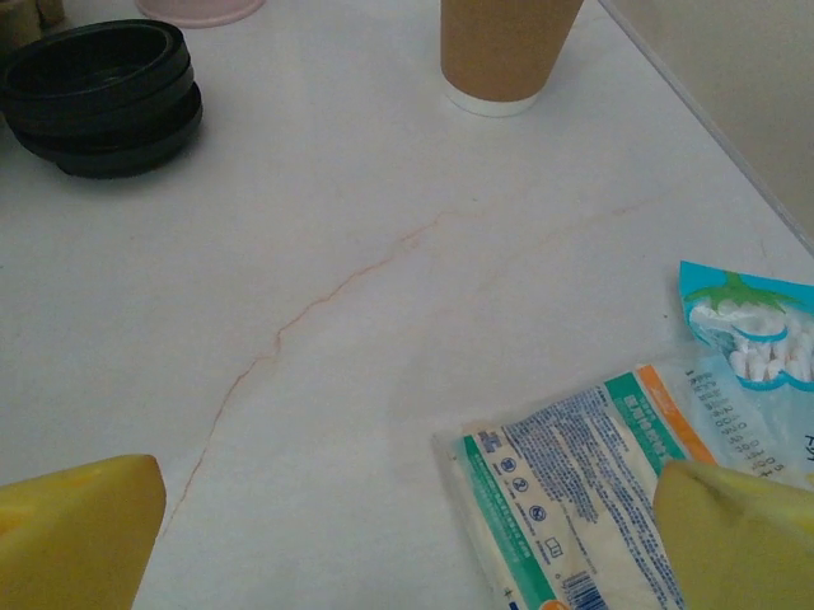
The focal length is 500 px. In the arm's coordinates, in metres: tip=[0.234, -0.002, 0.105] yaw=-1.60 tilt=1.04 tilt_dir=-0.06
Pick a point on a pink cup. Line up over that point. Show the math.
Pink cup: at (191, 18)
Where the gripper would land: (392, 547)
Gap right in the image ≈ -0.142 m
Gap up in the image ≈ 0.314 m
Image right, in the arm's axes = (cos(yaw), sin(yaw)) = (cos(-1.60), sin(-1.60)) = (-0.029, -1.000)
Image up, in the arm's axes = (-sin(yaw), cos(yaw)) = (1.000, -0.029)
Move = gap right × image right + gap up × image up = -0.142 × (-0.029, -1.000) + 0.314 × (1.000, -0.029) = (0.318, 0.133) m
Target = tip + move = (0.234, -0.002) + (0.318, 0.133) = (0.552, 0.131) m
Distance to move = √(0.318² + 0.133²) = 0.345 m
Lined up before the move (within 0.02 m)? 0.345 ≥ 0.02, so no
